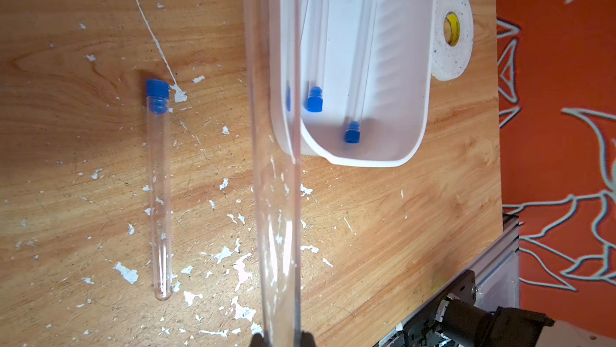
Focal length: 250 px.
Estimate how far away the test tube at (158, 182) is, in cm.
18.3
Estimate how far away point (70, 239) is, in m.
0.175
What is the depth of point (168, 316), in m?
0.214
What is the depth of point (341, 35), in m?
0.265
